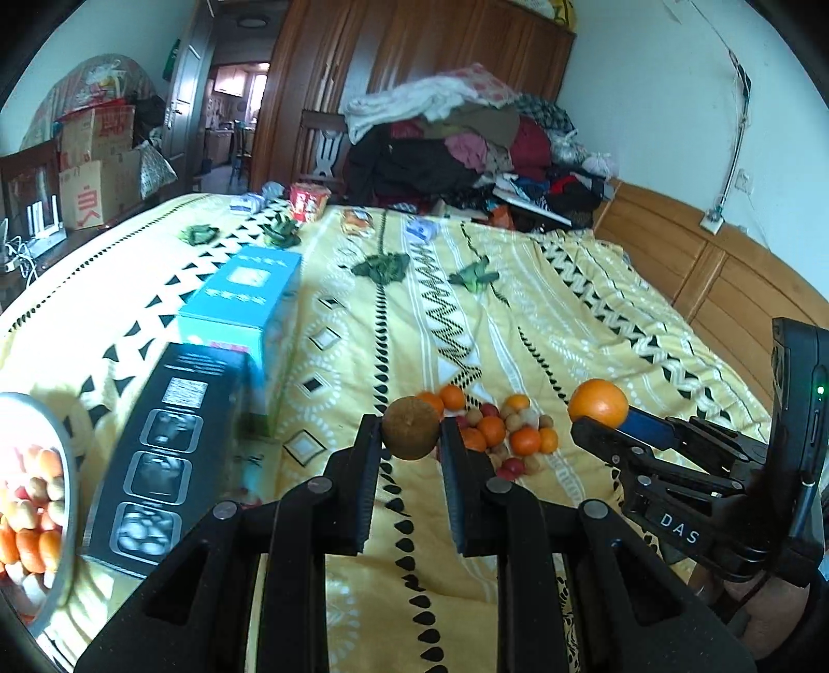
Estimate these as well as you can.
If a portrait-mode effect kept the foreground crisp and blurred the background, which of the orange at pixel x=598, y=401 or the round brown fruit at pixel x=409, y=422 would end up blurrier?
1. the orange 2. the round brown fruit
1
Suppose a light puff of air blows the orange at pixel x=598, y=401 slightly toward the camera's left. Do the orange at pixel x=598, y=401 and the round brown fruit at pixel x=409, y=422 end up further apart or closer together?
1. closer together 2. further apart
1
Horizontally speaking, is the orange at pixel x=598, y=401 between the round brown fruit at pixel x=409, y=422 and the right edge of the image?
1. no 2. yes
2
Would nudging the camera leftward bring the black box at pixel x=166, y=455 closer to the middle of the view?
1. no 2. yes
2
